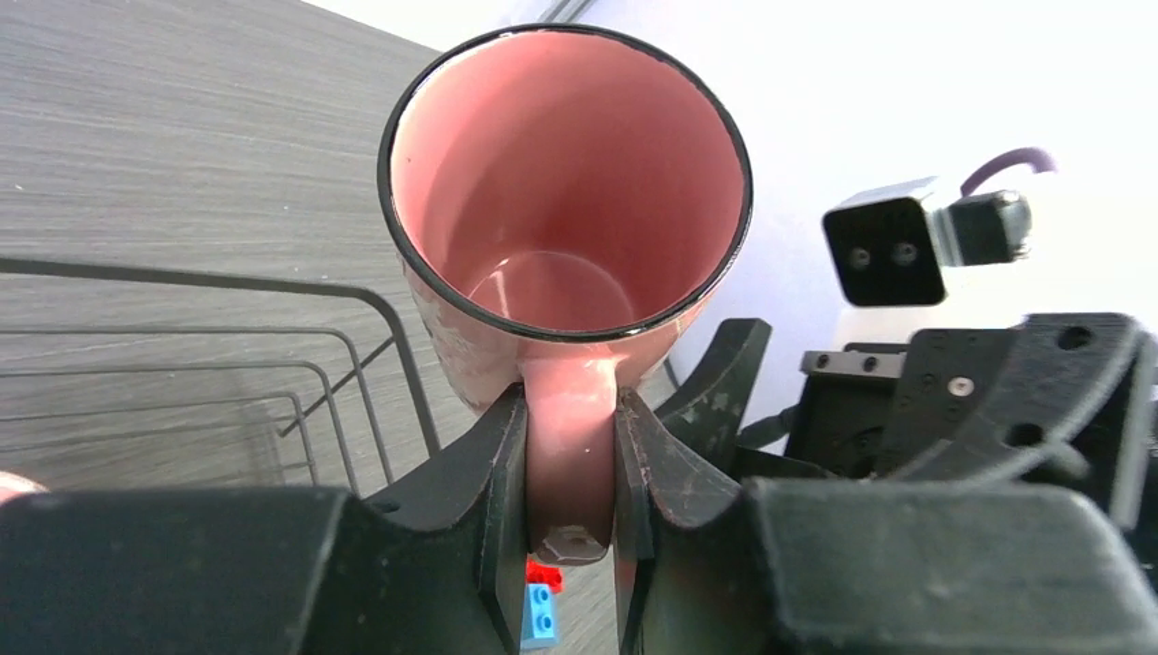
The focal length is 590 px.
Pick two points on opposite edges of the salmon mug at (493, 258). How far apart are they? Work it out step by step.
Physical size ~ 7.0 cm
Endpoints: (382, 209), (674, 338)
Size in the image = sqrt((674 - 382)**2 + (338 - 209)**2) = 319 px
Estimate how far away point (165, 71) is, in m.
0.436
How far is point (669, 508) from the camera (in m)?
0.070
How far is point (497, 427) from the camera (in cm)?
10.9
